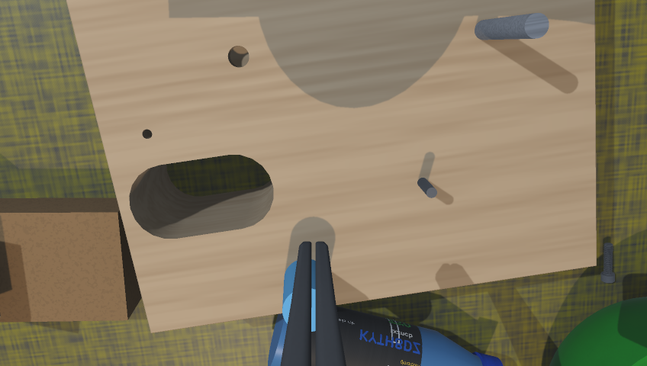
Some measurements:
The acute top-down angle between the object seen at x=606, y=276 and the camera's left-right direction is 83 degrees.
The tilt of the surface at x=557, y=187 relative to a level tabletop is 0 degrees.
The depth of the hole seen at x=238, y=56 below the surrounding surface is 0.008m.
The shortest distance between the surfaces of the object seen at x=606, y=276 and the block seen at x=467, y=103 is 0.047m.
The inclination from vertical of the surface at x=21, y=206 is 0 degrees.
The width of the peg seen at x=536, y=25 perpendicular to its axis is 0.008m.
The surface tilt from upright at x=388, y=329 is 15 degrees.
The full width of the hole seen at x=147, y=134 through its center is 0.004m.
